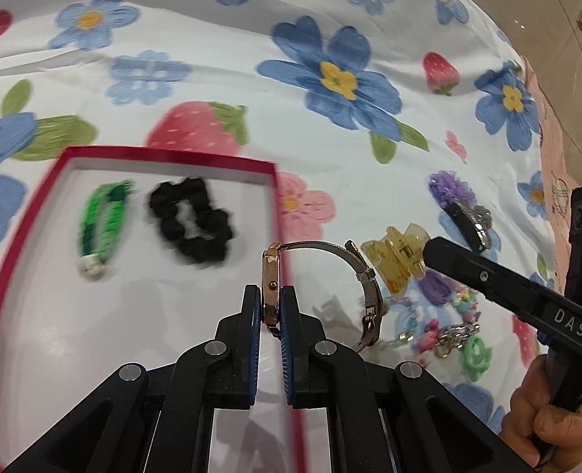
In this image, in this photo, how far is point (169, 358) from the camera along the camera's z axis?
15.7 cm

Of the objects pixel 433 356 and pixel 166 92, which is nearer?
pixel 433 356

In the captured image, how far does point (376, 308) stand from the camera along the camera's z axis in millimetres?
132

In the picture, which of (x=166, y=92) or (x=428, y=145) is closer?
(x=166, y=92)

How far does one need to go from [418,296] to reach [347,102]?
316 millimetres

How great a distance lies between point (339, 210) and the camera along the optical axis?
0.284 meters

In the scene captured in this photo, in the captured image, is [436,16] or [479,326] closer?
[479,326]

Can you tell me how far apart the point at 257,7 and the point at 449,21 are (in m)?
0.439

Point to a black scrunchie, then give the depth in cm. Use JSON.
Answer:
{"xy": [191, 219], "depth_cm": 21.3}

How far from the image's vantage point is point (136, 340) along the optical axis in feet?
0.507

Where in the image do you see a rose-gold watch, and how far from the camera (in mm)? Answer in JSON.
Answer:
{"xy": [271, 288], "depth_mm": 116}

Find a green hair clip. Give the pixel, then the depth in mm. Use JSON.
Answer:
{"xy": [103, 224], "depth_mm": 183}

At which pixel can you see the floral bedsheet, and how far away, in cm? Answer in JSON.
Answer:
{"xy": [326, 75], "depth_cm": 41.8}

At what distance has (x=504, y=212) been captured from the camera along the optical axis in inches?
20.63

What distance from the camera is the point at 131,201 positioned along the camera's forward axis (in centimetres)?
21.1

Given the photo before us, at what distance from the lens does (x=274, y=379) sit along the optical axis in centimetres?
16.8

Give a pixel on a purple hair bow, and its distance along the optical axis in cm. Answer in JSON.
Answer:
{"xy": [450, 190], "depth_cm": 37.2}

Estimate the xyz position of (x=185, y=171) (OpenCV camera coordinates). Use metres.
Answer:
(-0.098, -0.060, 0.241)

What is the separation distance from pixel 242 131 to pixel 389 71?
0.389 m

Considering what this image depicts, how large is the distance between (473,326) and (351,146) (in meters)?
0.276

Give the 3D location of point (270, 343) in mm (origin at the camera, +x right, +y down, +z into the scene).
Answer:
(-14, 74, 183)

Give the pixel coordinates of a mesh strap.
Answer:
(367, 283)

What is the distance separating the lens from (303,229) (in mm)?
257
